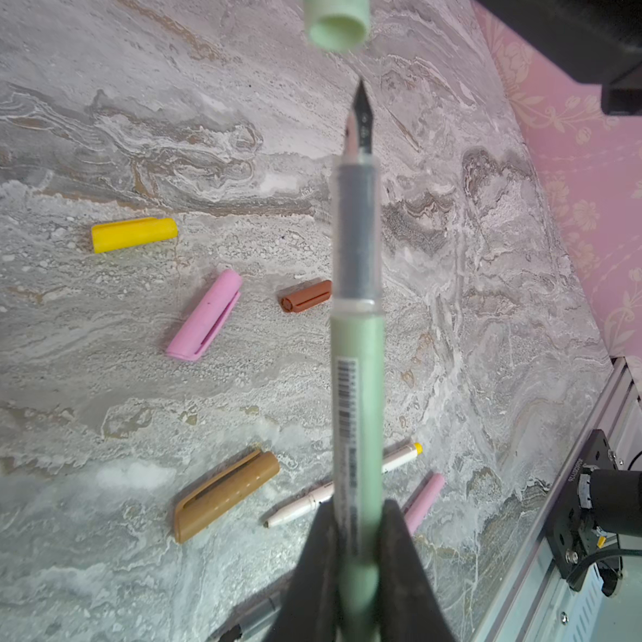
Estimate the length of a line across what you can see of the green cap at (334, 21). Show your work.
True size ≈ 1.2 cm
Opposite edges: (304, 21), (370, 21)
Size in pixels = 370 - 304 = 66 px
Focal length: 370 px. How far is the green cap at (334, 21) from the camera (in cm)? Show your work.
Distance from the camera = focal length * true size / size in pixels = 370 * 1.2 / 66 = 6.7 cm
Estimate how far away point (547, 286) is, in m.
0.525
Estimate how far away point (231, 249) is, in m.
0.238
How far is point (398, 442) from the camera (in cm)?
28.7
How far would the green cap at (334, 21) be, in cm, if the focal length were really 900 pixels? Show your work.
Distance from the camera = focal length * true size / size in pixels = 900 * 1.2 / 66 = 16.4 cm
